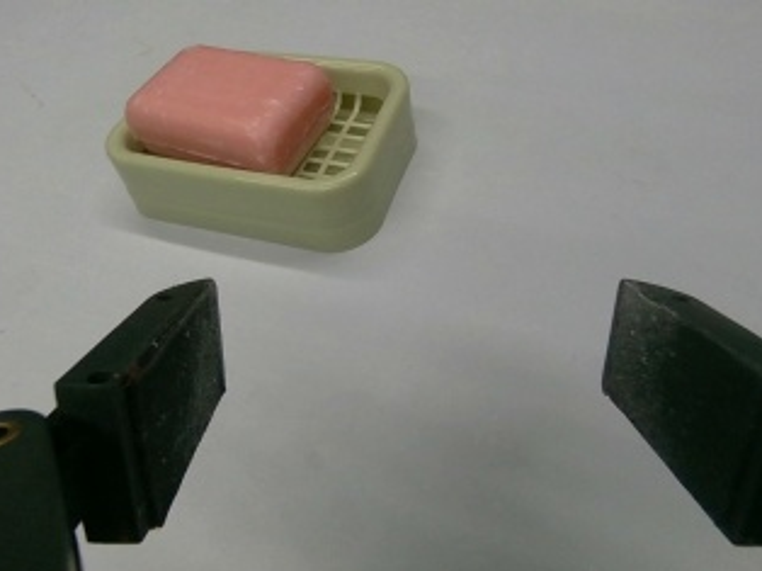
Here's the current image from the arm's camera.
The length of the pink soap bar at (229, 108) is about 8 cm.
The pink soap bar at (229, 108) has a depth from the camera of 21 cm.
